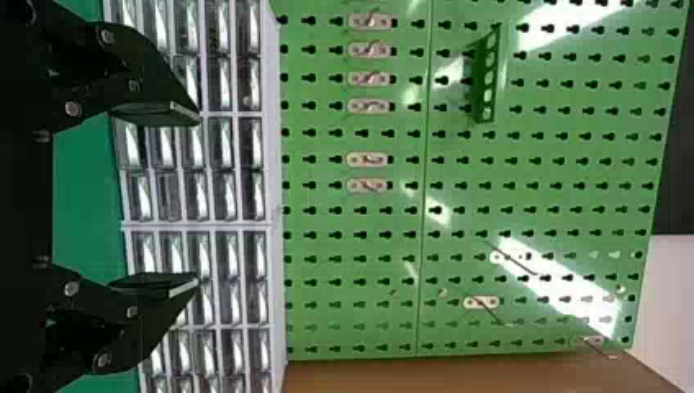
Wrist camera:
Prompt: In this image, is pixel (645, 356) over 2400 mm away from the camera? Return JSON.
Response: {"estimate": false}

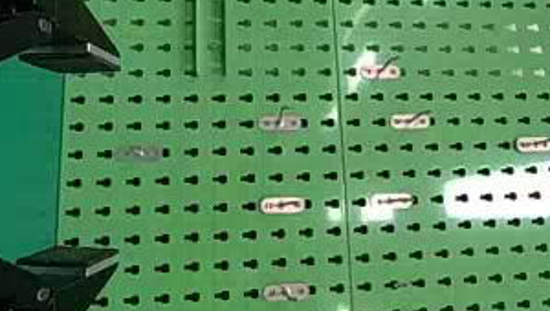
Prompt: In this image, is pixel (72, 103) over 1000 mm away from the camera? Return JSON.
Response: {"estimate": false}

